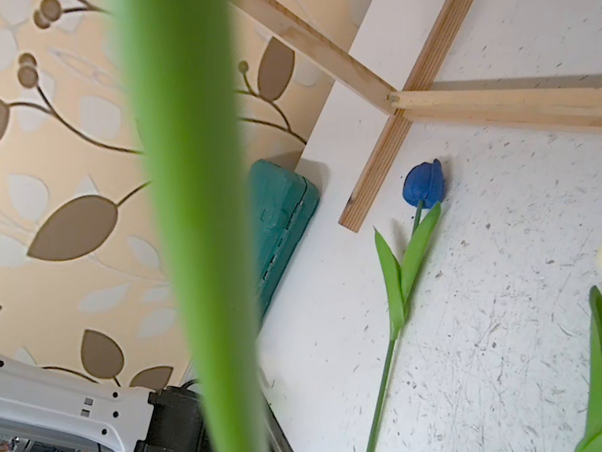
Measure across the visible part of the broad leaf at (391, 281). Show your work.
Actual size ≈ 8.1 cm
Opposite edges: (385, 241), (399, 331)
Apparent size = √((399 − 385)² + (331 − 241)²) = 91 px
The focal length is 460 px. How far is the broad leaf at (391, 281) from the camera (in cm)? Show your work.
Distance from the camera = focal length × actual size ÷ apparent size = 460 × 8.1 ÷ 91 = 40.9 cm
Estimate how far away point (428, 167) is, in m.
0.42
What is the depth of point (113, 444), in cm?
49.1
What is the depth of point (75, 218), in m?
0.72
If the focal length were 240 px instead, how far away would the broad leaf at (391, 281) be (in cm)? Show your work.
Distance from the camera = focal length × actual size ÷ apparent size = 240 × 8.1 ÷ 91 = 21.4 cm
